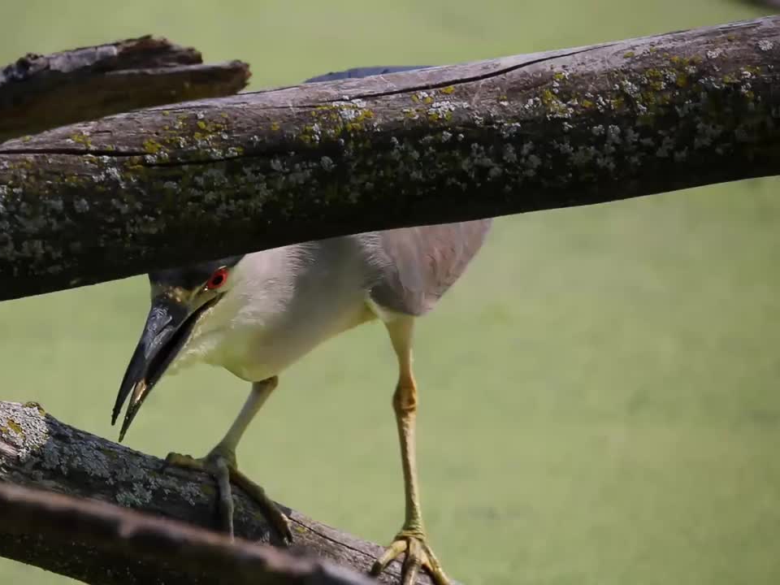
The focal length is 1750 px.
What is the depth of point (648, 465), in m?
1.319
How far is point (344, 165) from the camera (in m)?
0.652
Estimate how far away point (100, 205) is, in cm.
63.9
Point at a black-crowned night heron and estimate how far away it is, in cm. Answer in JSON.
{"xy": [292, 326], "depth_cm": 92.2}
